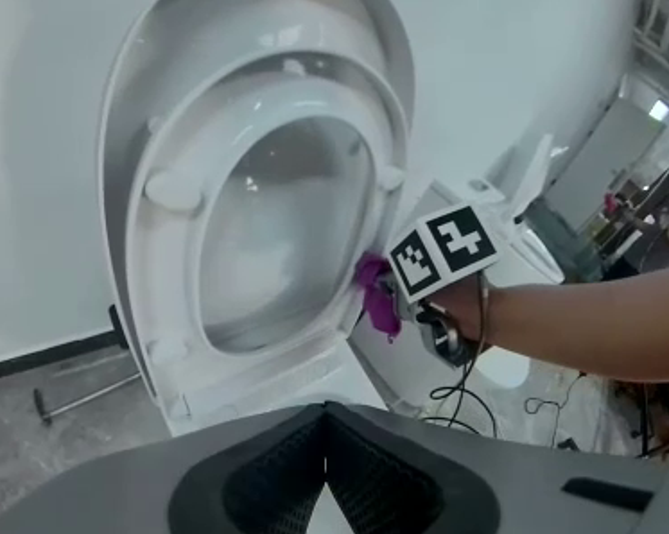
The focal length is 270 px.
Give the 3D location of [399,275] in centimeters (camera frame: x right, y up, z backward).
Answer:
(7.0, -0.9, -29.0)

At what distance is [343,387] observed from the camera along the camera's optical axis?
0.520 meters

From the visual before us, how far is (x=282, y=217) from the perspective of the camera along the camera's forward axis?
1.175 ft

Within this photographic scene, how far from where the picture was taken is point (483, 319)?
0.824 feet

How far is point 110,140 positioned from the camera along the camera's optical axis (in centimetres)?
14.9

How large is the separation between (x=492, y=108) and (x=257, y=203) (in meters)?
1.274

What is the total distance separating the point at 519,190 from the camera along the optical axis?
1432 mm

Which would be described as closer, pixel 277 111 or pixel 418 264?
pixel 277 111

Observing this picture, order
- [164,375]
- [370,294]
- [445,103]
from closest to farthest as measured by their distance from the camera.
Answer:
[164,375]
[370,294]
[445,103]

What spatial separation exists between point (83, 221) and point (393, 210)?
637mm

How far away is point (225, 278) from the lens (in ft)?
1.171

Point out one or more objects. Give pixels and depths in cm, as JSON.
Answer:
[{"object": "raised toilet seat", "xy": [164, 258], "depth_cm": 21.7}]

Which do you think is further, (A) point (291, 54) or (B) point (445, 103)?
(B) point (445, 103)

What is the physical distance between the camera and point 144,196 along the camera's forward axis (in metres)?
0.170

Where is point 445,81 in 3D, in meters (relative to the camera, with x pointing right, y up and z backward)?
(0.378, 0.620, -0.779)

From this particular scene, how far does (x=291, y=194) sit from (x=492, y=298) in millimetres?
262

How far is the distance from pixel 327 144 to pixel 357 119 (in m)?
0.077

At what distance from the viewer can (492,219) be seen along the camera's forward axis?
160.7 centimetres
